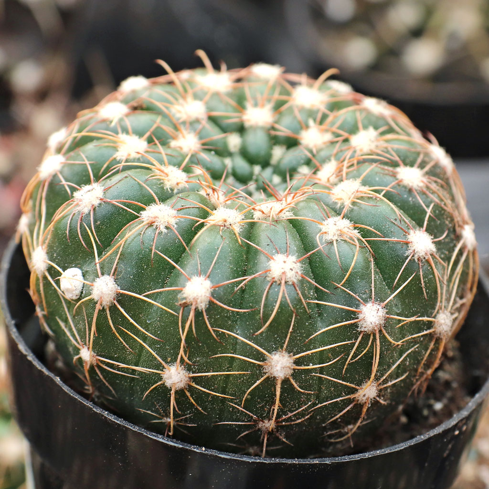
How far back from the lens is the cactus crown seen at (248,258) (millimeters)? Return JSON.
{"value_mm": 169}
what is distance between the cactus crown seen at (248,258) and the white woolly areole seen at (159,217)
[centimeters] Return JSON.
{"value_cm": 1.8}
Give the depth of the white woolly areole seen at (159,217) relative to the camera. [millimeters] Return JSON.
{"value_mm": 169}
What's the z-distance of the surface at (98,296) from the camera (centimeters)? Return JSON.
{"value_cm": 16.9}
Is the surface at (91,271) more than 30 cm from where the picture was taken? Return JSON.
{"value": false}
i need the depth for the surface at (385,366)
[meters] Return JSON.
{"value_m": 0.174}
